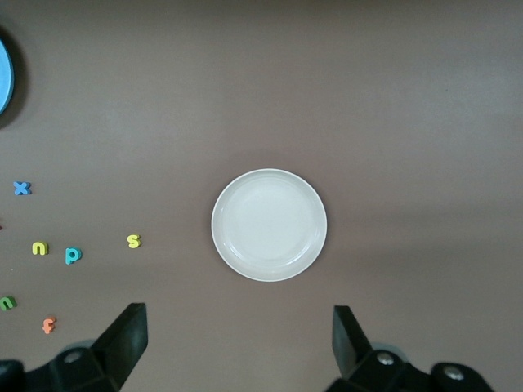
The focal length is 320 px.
What's the minimum gripper opening that fits around the round cream-beige plate? Answer in m. Leave out the unit.
0.199
